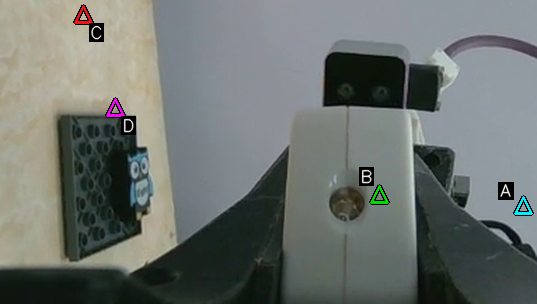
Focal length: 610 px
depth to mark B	9.4 cm
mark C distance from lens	61.1 cm
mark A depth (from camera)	77.4 cm
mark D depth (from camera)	67.0 cm
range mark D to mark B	60.5 cm
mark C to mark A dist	57.9 cm
